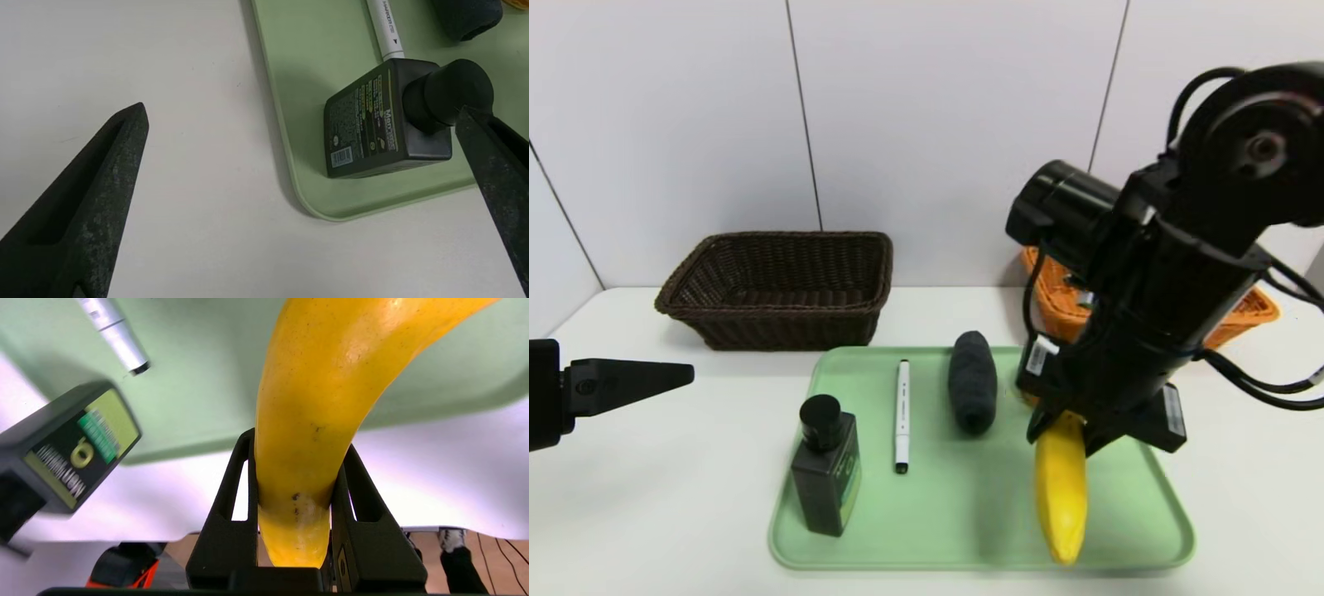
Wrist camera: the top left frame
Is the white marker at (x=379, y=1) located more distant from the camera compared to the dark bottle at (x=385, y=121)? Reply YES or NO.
YES

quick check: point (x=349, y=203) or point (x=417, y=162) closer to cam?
point (x=417, y=162)

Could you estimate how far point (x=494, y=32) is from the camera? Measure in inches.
15.9 inches

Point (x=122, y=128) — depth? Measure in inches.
4.3 inches

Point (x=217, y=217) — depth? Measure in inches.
11.8 inches

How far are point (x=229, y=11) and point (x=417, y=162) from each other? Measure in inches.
7.4 inches

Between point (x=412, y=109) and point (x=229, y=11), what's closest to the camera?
point (x=412, y=109)

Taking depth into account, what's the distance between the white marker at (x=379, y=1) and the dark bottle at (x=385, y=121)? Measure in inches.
6.2 inches

